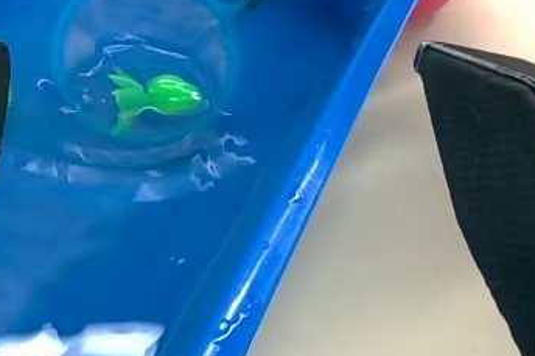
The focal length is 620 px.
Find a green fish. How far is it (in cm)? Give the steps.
Location: (170, 95)
Edges: (116, 101), (201, 94)
Apparent span = √((201 − 116)² + (101 − 94)²) = 85 px
Real span ≈ 3.5 cm
Distance from the camera = focal length × real span / apparent span = 620 × 3.5 / 85 = 25.5 cm
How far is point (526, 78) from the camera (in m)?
0.073
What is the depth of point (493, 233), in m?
0.079
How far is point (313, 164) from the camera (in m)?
0.176
